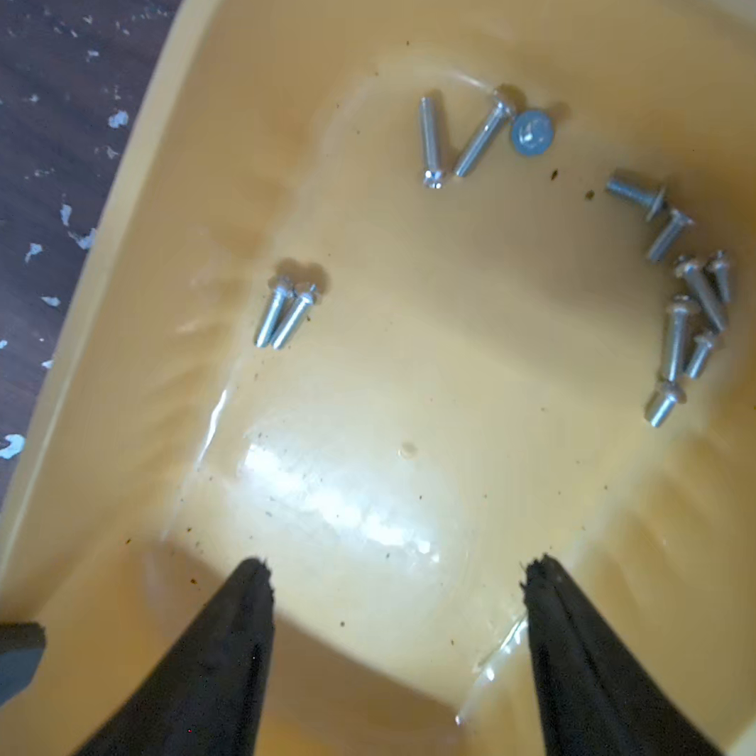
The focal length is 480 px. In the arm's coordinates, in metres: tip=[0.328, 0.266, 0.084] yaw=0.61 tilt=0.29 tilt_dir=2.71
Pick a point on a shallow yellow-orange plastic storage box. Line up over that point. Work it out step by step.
Shallow yellow-orange plastic storage box: at (440, 444)
Going straight down, the gripper lands at: (424, 430)
Error right in the image ≈ 0.006 m
Error up in the image ≈ -0.005 m
Image right, in the arm's axes = (cos(yaw), sin(yaw)) = (cos(0.61), sin(0.61)) = (0.820, 0.573)
Image up, in the arm's axes = (-sin(yaw), cos(yaw)) = (-0.573, 0.820)
Move = error right × image right + error up × image up = 0.006 × (0.820, 0.573) + (-0.005) × (-0.573, 0.820) = (0.008, -0.001) m
Goal = tip + move = (0.328, 0.266) + (0.008, -0.001) = (0.336, 0.265) m
Distance to move = √(0.008² + (-0.001)²) = 0.008 m
Already lined up (within 0.02 m)? 0.008 < 0.02, so yes
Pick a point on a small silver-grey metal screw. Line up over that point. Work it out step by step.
Small silver-grey metal screw: at (501, 112)
Going straight down, the gripper lands at: (424, 430)
Error right in the image ≈ 0.020 m
Error up in the image ≈ 0.096 m
Image right, in the arm's axes = (cos(yaw), sin(yaw)) = (cos(0.61), sin(0.61)) = (0.820, 0.573)
Image up, in the arm's axes = (-sin(yaw), cos(yaw)) = (-0.573, 0.820)
Move = error right × image right + error up × image up = 0.020 × (0.820, 0.573) + 0.096 × (-0.573, 0.820) = (-0.039, 0.090) m
Goal = tip + move = (0.328, 0.266) + (-0.039, 0.090) = (0.289, 0.356) m
Distance to move = √((-0.039)² + 0.090²) = 0.098 m
Already lined up (within 0.02 m)? 0.098 ≥ 0.02, so no
